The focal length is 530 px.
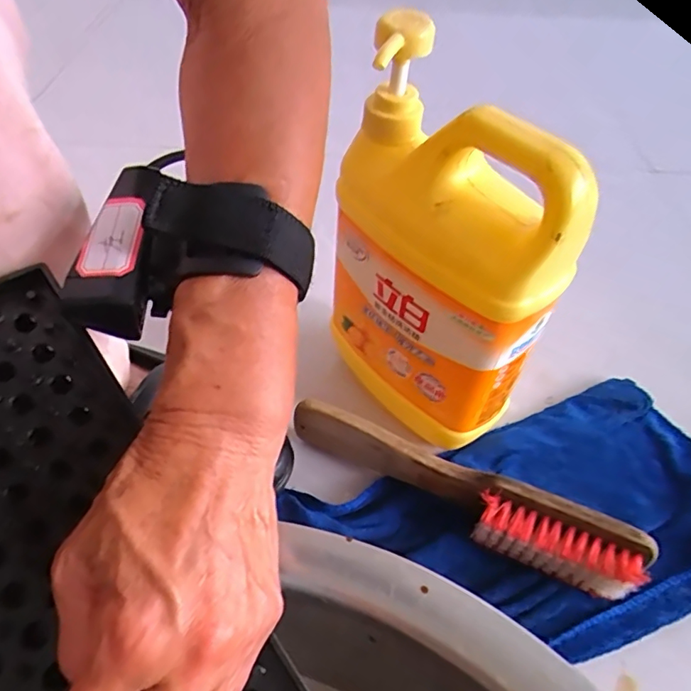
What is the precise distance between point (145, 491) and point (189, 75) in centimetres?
16.8

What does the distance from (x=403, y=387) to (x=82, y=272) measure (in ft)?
0.727

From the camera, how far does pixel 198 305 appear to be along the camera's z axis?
193mm

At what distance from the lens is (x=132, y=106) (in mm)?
347

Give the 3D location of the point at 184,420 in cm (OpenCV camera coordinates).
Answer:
(-5.7, 2.6, 18.6)

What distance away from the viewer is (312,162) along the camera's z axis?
22.0 centimetres

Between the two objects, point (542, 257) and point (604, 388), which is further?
point (604, 388)

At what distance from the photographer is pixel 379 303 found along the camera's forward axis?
0.339 m

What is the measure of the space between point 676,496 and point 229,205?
357mm

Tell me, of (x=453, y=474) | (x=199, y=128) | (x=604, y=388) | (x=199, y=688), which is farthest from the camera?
(x=604, y=388)

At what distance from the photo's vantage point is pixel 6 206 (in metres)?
0.208

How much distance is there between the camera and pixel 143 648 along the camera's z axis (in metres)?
0.147

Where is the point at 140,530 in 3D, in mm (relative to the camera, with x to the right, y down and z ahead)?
(-64, 58, 166)

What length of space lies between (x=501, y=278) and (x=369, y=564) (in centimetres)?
14.3

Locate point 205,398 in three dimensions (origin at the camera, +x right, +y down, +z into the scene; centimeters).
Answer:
(-5.0, 1.9, 18.8)

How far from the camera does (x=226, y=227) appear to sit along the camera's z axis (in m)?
0.191

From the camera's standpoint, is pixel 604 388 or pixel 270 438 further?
pixel 604 388

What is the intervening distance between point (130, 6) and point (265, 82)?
16.7 centimetres

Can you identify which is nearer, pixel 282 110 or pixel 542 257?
pixel 282 110

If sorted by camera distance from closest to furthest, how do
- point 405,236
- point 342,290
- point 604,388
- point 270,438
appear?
point 270,438 → point 405,236 → point 342,290 → point 604,388

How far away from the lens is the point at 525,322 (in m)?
0.279

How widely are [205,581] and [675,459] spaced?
14.37 inches

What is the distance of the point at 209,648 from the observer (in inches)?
6.08
